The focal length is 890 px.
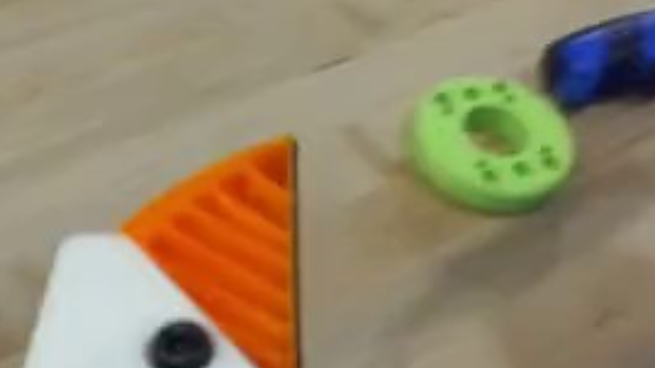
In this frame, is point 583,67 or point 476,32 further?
point 476,32

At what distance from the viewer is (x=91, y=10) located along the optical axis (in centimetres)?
52.9

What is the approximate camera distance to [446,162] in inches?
18.63

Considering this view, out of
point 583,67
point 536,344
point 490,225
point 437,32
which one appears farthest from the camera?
point 437,32

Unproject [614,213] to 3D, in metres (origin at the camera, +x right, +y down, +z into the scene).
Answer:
(0.157, 0.015, 0.496)

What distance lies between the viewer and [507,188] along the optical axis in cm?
46.8

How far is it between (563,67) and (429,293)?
0.169 meters

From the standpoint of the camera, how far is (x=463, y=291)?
1.476 ft

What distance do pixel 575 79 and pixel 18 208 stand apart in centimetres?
31.8

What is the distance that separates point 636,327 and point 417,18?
0.234m

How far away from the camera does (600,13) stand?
0.602 m

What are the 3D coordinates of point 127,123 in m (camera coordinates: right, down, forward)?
(-0.109, -0.033, 0.481)

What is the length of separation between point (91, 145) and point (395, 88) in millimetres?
181

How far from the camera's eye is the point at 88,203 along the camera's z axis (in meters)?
0.446

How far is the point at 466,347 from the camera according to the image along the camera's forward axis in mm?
431

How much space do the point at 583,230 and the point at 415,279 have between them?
4.03 inches

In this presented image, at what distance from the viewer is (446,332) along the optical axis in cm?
43.5

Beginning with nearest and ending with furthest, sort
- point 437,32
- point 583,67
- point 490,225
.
point 490,225, point 583,67, point 437,32

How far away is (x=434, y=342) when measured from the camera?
1.412ft

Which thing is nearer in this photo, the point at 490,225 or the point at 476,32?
the point at 490,225

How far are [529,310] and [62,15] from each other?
315 millimetres

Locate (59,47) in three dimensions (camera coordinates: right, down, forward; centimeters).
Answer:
(-15.6, -7.9, 50.6)

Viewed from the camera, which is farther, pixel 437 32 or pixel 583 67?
pixel 437 32
